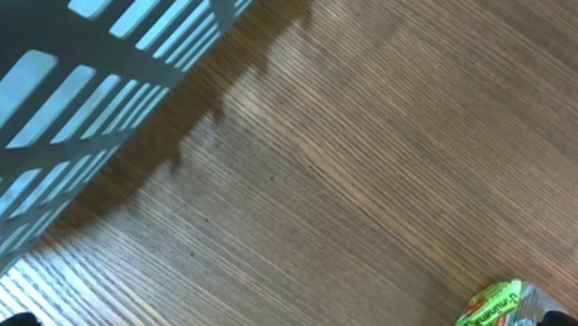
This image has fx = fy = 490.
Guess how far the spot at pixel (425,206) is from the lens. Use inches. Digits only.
11.2

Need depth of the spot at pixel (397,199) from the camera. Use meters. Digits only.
0.285

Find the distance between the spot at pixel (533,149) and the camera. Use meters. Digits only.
0.284

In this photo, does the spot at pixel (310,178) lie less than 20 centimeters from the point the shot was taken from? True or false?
False.

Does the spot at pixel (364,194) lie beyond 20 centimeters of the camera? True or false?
True.

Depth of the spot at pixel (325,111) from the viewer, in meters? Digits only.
0.285

